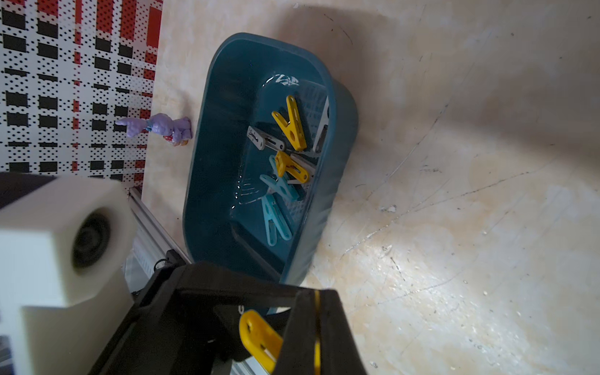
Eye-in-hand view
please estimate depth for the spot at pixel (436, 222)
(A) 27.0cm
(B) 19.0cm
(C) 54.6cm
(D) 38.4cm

B

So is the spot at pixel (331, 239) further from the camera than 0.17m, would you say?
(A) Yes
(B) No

A

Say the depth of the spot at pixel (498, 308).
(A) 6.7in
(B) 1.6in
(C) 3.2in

A

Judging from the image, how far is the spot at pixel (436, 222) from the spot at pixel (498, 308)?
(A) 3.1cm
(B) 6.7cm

B

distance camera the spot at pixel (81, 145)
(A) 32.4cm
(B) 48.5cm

B

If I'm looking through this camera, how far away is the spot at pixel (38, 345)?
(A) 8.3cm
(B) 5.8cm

A

